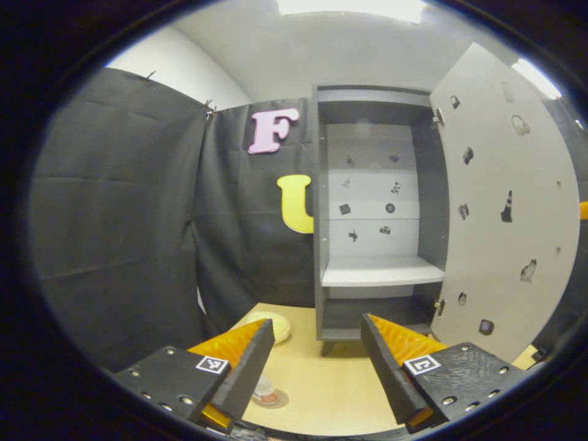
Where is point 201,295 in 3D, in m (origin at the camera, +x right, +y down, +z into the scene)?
(-0.580, 0.512, 1.030)

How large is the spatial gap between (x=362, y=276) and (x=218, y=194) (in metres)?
0.872

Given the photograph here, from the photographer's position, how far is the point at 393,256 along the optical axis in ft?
2.292

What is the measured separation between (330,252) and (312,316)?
37.8 cm

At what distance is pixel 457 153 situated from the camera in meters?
0.334

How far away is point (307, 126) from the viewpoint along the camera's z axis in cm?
102.5

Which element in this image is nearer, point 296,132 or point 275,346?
point 275,346

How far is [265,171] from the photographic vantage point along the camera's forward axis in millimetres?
1014

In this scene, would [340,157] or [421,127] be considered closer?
[421,127]

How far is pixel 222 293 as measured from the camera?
99.4 cm

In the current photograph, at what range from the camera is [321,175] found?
0.507m

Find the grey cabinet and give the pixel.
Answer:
[380, 202]

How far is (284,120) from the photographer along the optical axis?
41.08 inches

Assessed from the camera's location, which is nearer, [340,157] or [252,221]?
[340,157]

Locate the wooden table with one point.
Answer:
(331, 392)

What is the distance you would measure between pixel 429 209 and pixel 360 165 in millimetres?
347

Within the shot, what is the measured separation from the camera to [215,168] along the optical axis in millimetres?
1043

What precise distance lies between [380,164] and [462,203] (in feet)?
1.441

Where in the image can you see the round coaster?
[280,402]

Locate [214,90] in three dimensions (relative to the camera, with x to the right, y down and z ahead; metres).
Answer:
(-1.011, -1.743, 1.700)
